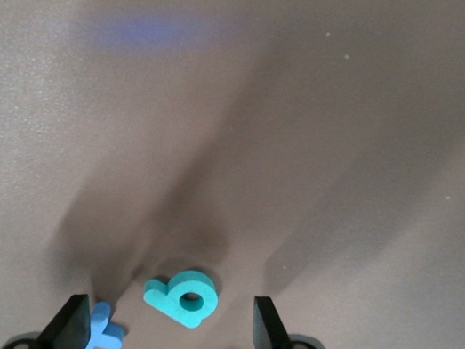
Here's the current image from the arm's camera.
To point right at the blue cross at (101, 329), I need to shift 0.034 meters to the left and 0.008 meters down.
